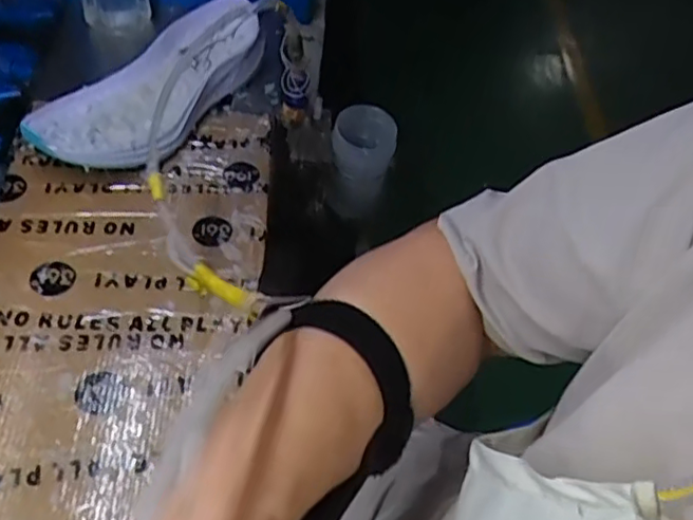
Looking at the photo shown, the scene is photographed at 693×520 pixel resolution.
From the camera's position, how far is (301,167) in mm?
803

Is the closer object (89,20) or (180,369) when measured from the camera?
(180,369)

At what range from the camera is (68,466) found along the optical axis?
0.463 m

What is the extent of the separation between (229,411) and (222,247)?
388 millimetres

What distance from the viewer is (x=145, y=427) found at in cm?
48.7

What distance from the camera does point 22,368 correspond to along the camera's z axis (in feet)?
1.659

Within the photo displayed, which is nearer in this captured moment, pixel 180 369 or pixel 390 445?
pixel 390 445

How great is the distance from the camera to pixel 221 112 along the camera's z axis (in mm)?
728

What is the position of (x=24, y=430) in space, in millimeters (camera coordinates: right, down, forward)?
(-229, 121, 476)

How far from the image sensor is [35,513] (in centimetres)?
44.2

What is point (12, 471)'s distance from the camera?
0.457 metres

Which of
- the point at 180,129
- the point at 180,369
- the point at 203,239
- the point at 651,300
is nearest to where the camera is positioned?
the point at 651,300

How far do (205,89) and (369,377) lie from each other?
50.4cm

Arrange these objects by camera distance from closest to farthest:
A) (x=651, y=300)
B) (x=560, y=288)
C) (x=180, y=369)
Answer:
(x=651, y=300)
(x=560, y=288)
(x=180, y=369)

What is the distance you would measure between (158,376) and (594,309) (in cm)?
34.5

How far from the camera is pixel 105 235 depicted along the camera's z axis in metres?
0.596

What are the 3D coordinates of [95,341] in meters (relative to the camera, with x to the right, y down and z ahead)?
(-0.198, 0.065, 0.527)

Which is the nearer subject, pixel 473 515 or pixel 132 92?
pixel 473 515

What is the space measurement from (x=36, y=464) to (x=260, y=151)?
1.181 feet

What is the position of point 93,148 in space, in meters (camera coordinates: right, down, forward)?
(-0.228, -0.101, 0.603)

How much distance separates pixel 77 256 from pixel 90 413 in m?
0.151

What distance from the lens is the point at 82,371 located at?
0.509 m

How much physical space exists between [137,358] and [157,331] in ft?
0.097
